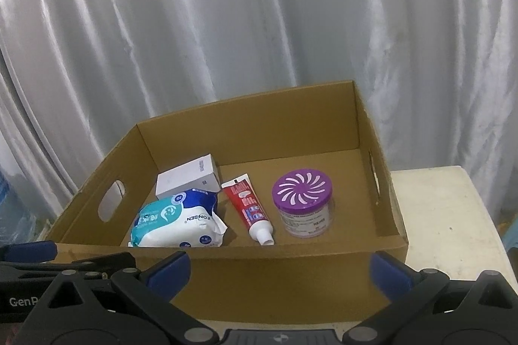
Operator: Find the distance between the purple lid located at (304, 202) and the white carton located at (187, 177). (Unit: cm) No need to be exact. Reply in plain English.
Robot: My estimate is 19 cm.
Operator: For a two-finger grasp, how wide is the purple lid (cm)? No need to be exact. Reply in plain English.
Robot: Just about 6 cm.
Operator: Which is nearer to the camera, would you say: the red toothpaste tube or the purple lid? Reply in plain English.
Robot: The nearer one is the purple lid.
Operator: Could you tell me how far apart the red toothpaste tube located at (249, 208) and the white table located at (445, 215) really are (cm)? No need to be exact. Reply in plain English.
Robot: I get 22 cm.
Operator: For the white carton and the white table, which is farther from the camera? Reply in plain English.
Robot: The white carton, by depth.
